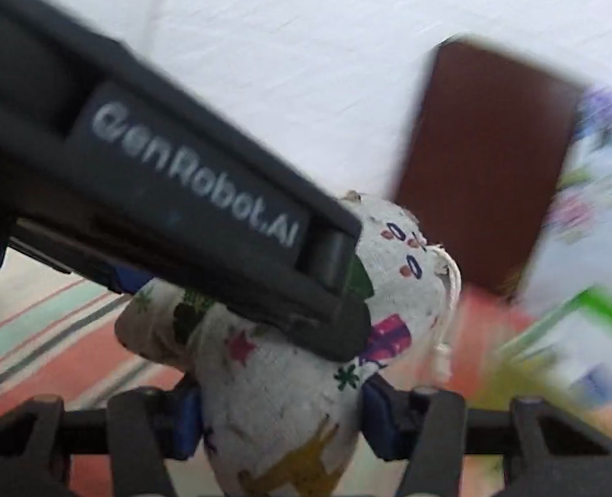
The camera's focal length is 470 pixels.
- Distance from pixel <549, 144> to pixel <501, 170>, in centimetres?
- 6.0 centimetres
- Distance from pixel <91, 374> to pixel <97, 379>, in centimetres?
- 0.5 centimetres
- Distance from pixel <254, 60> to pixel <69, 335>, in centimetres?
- 41.4 centimetres
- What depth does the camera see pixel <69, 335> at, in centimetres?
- 23.2 centimetres
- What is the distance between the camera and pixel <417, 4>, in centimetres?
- 45.1 centimetres
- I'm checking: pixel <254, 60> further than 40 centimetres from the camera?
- yes
